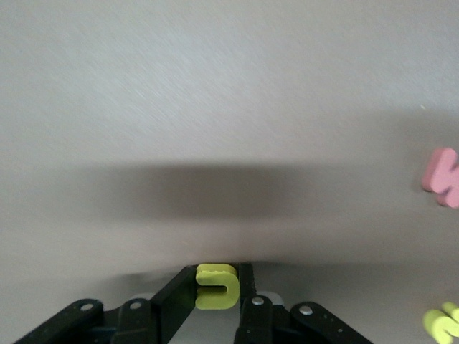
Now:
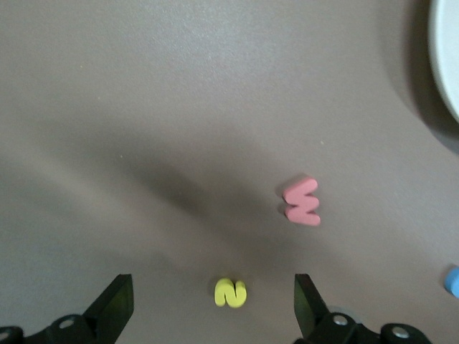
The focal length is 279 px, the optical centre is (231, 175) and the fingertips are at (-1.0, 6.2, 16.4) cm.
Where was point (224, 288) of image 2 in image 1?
[438, 323]
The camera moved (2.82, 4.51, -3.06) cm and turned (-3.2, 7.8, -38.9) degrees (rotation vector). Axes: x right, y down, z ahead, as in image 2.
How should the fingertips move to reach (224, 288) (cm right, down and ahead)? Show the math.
Match in image 1: (438, 323)
Lens distortion: small
With the camera's turn undone = (438, 323) rotated by (3.2, -7.8, 38.9) degrees = (264, 372)
Parallax in y = 372 - 288 = 84 px
Pixels from centre = 372 - 175 = 197 px
Depth = (focal length · move down - pixels from centre · move ahead) / parallax = (279 · 4.51 - 197 · (-3.06)) / 84 = (1258.29 - (-602.82)) / 84 = 1861.11 / 84 = 22.2 cm
Right of the camera = (x - centre x) · depth / focal length = (224 - 231) · 22.2 / 279 = -0.6 cm
Down from the camera = (y - centre y) · depth / focal length = (288 - 175) · 22.2 / 279 = 9.0 cm
Offset = (right, down, depth) - fingertips = (-0.6, 9.0, 22.2) - (-1.0, 6.2, 16.4) = (0.4, 2.8, 5.8) cm
Would the fingertips close on that exact spot? no
